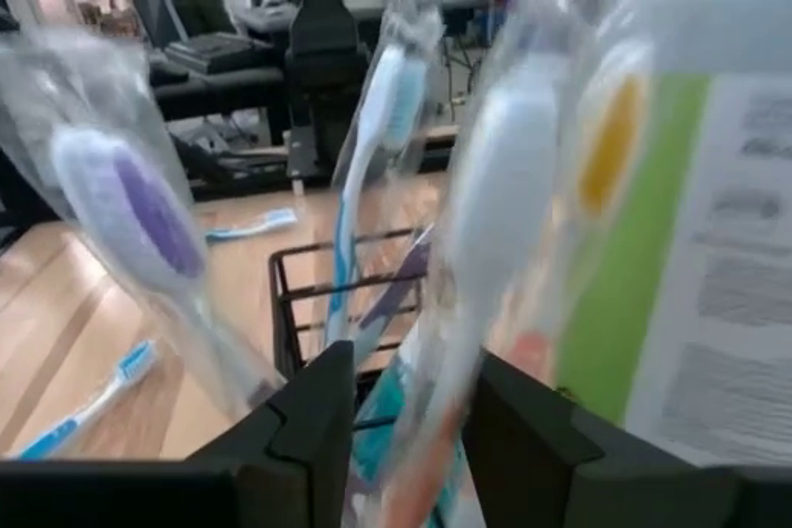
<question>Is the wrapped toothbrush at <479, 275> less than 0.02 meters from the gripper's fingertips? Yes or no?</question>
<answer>no</answer>
